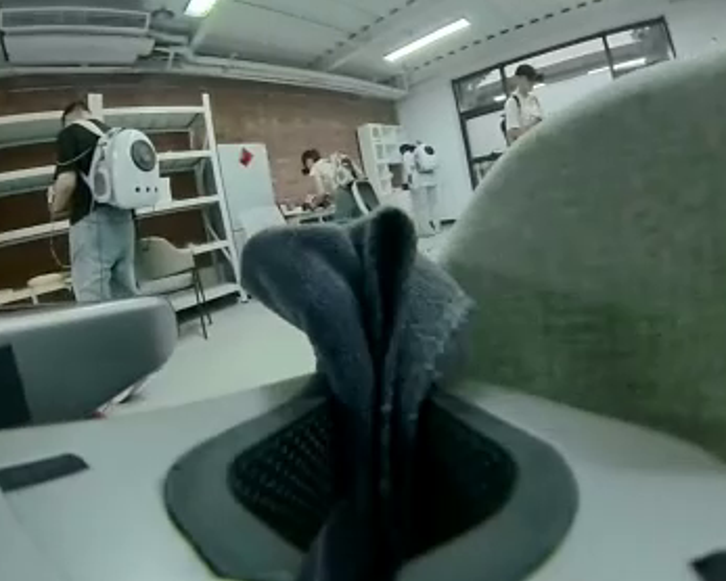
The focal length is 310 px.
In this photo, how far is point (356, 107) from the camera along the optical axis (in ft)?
14.933

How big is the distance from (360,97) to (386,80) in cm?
58.2

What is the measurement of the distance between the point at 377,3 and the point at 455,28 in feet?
2.989

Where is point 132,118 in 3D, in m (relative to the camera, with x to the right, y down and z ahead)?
(-2.021, -1.384, 2.139)

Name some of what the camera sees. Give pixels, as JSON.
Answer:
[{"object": "cloth", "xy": [358, 299]}]

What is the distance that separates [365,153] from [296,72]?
67.14 inches

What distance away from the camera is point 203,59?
2.534 metres

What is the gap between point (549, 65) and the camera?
3.332 m

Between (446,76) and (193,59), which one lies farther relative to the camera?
(446,76)

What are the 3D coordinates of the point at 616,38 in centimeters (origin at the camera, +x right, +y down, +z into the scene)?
(338.2, -315.0, 261.4)

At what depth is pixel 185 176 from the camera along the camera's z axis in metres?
2.926

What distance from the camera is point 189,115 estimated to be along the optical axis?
2.472m

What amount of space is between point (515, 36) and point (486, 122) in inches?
54.46

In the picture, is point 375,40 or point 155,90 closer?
point 155,90

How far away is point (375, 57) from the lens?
12.707 feet

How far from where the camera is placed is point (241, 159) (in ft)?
9.148

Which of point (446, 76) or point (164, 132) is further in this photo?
point (446, 76)

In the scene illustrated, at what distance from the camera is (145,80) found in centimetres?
248.7
